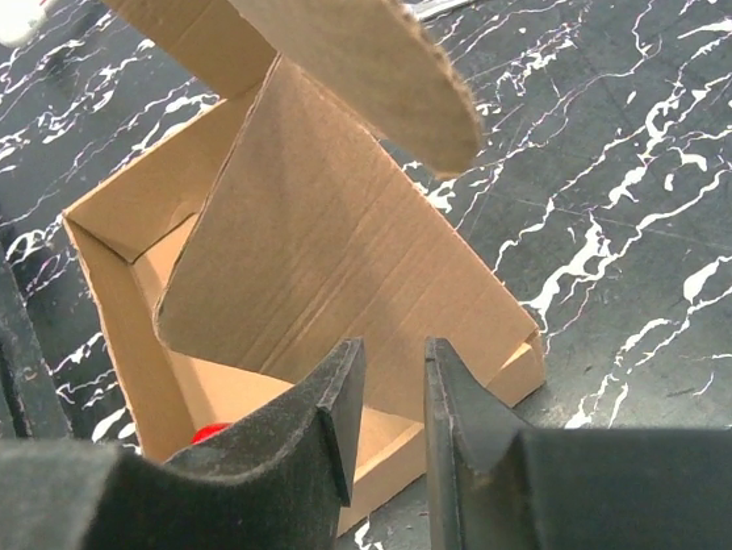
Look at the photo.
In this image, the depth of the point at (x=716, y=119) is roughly 32cm.
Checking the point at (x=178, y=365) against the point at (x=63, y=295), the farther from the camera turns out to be the point at (x=63, y=295).
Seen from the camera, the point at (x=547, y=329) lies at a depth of 30cm.
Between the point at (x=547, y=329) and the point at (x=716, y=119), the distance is 17cm.
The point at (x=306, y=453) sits 9cm from the camera.
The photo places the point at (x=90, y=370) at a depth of 40cm.
